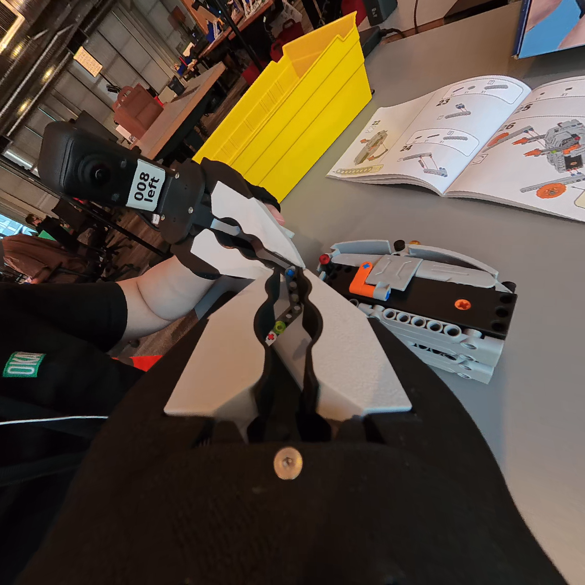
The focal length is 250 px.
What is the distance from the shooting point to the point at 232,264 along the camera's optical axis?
18.2 centimetres

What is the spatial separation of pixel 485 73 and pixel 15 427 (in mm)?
576

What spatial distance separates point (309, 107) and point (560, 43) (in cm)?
24.9

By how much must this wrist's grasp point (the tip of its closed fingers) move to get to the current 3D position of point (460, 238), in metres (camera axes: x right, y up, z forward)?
(0.143, 0.033, 0.054)

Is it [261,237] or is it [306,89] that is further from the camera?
[306,89]

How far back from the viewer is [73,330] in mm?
340

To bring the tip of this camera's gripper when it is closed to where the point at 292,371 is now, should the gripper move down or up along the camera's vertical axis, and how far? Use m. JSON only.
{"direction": "down", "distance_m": 0.092}

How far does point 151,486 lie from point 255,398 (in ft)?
0.095

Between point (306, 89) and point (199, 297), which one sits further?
point (199, 297)

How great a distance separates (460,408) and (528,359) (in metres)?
0.131

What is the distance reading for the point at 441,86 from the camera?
0.306 m

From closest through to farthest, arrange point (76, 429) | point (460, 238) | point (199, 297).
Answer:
point (460, 238)
point (76, 429)
point (199, 297)

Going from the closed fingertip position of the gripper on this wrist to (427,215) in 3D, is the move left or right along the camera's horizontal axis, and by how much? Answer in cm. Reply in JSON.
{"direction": "right", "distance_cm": 13.1}

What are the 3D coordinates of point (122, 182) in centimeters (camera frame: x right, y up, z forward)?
(-13.0, 8.4, 18.7)

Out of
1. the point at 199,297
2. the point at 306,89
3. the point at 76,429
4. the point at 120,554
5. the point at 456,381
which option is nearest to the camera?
the point at 120,554

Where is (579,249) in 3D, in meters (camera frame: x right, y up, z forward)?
(0.185, 0.028, 0.158)

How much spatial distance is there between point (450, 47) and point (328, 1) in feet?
7.428

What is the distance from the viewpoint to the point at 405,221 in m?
0.247

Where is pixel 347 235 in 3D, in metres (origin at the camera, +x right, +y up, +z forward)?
(0.064, 0.066, 0.285)

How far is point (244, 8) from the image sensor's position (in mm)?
2590

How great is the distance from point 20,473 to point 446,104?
0.499 meters

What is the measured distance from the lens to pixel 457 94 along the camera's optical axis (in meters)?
0.254

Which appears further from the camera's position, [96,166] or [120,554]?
[96,166]

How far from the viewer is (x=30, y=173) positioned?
1942 mm

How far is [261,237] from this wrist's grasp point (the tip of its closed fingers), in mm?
35

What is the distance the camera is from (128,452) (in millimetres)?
56

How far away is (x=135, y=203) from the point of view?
20.5 centimetres
